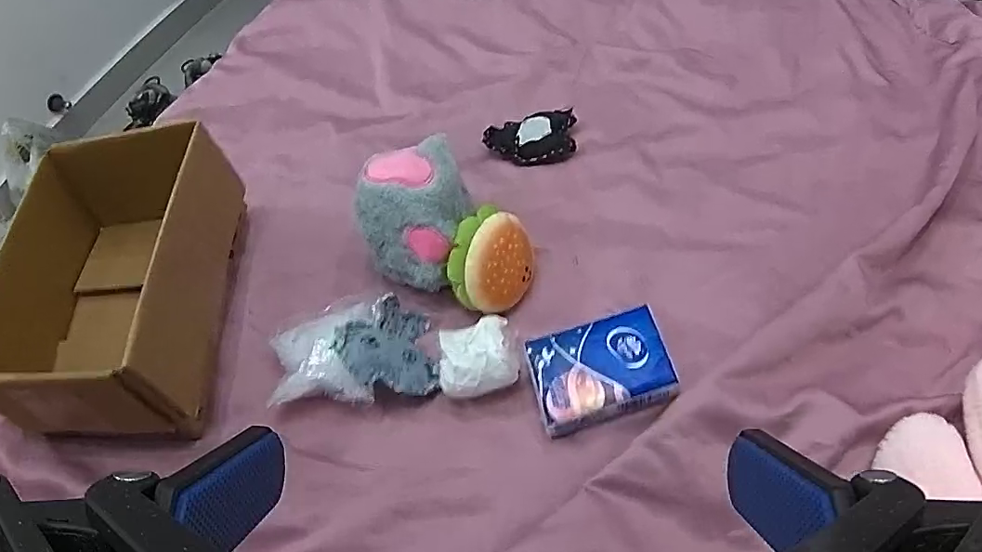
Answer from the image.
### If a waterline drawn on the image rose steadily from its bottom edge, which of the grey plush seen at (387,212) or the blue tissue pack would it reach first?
the blue tissue pack

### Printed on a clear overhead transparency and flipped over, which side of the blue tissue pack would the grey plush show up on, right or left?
right

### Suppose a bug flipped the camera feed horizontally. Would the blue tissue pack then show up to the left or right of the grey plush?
left

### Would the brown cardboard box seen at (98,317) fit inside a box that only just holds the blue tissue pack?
no

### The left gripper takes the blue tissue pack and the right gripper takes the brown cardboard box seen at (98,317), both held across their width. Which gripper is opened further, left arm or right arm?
right arm

